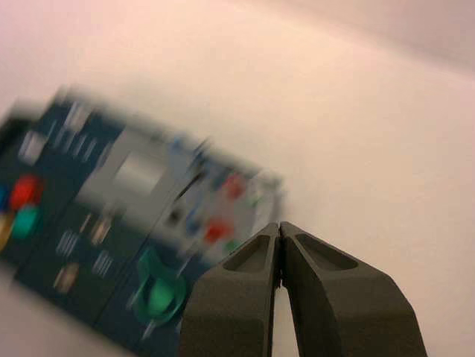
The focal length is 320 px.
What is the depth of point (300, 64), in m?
0.522
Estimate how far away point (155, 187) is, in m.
0.349
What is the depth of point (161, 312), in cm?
27.8
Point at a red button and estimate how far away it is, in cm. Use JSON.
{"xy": [27, 188], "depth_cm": 34.1}
